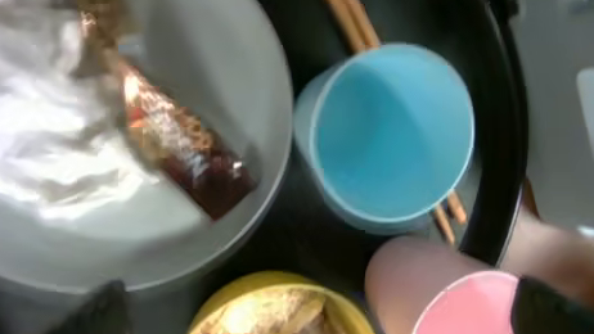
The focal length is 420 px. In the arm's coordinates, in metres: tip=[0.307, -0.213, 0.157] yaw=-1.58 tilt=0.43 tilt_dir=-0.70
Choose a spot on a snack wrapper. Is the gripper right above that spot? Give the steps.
Snack wrapper: pixel (176, 141)
Where the gripper would land: (251, 181)
Gap right in the picture ≈ -0.038 m
Gap up in the picture ≈ 0.024 m
Picture right, in the arm's axes = (cos(yaw), sin(yaw)) = (cos(-1.58), sin(-1.58)) = (-0.009, -1.000)
Picture up, in the arm's axes = (-sin(yaw), cos(yaw)) = (1.000, -0.009)
Move = gap right * picture right + gap up * picture up = -0.038 * (-0.009, -1.000) + 0.024 * (1.000, -0.009) = (0.024, 0.038) m
Target = tip + move = (0.307, -0.213) + (0.024, 0.038) = (0.331, -0.175) m
Length of the move = sqrt(0.024^2 + 0.038^2) = 0.045 m
Lined up (within 0.02 m)? 0.045 >= 0.02, so no
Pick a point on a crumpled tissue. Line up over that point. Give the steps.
Crumpled tissue: pixel (3, 114)
Where the gripper would land: (251, 181)
Gap right in the picture ≈ -0.119 m
Gap up in the picture ≈ 0.037 m
Picture right, in the arm's axes = (cos(yaw), sin(yaw)) = (cos(-1.58), sin(-1.58)) = (-0.009, -1.000)
Picture up, in the arm's axes = (-sin(yaw), cos(yaw)) = (1.000, -0.009)
Move = gap right * picture right + gap up * picture up = -0.119 * (-0.009, -1.000) + 0.037 * (1.000, -0.009) = (0.038, 0.119) m
Target = tip + move = (0.307, -0.213) + (0.038, 0.119) = (0.345, -0.094) m
Length of the move = sqrt(0.038^2 + 0.119^2) = 0.125 m
Lined up before moving (within 0.02 m)? 0.125 >= 0.02, so no
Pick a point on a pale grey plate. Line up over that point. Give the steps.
Pale grey plate: pixel (207, 37)
Where the gripper would land: (251, 181)
Gap right in the picture ≈ -0.022 m
Gap up in the picture ≈ 0.079 m
Picture right, in the arm's axes = (cos(yaw), sin(yaw)) = (cos(-1.58), sin(-1.58)) = (-0.009, -1.000)
Picture up, in the arm's axes = (-sin(yaw), cos(yaw)) = (1.000, -0.009)
Move = gap right * picture right + gap up * picture up = -0.022 * (-0.009, -1.000) + 0.079 * (1.000, -0.009) = (0.079, 0.021) m
Target = tip + move = (0.307, -0.213) + (0.079, 0.021) = (0.386, -0.192) m
Length of the move = sqrt(0.079^2 + 0.021^2) = 0.082 m
Lined up before moving (within 0.02 m)? 0.082 >= 0.02, so no
